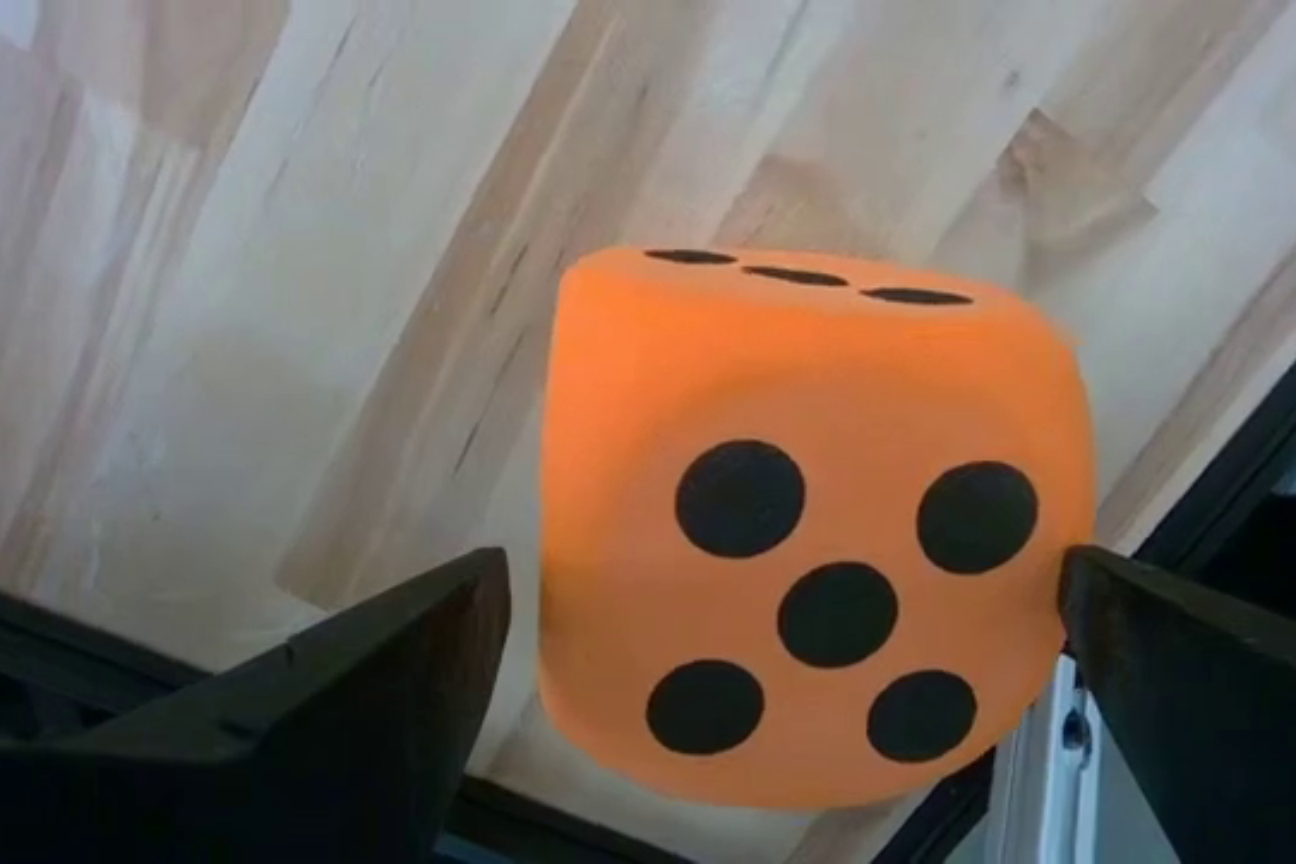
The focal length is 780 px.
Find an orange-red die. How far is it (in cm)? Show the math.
Location: (817, 440)
Opposite edges: (543, 519), (1073, 542)
Span in pixels = sqrt((1073 - 543)**2 + (542 - 519)**2) = 530 px
Physical span ~ 7.1 cm
Depth = focal length * physical span / span in pixels = 780 * 7.1 / 530 = 10.4 cm
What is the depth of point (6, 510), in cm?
17.0
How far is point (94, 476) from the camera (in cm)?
17.0
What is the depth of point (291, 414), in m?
0.170
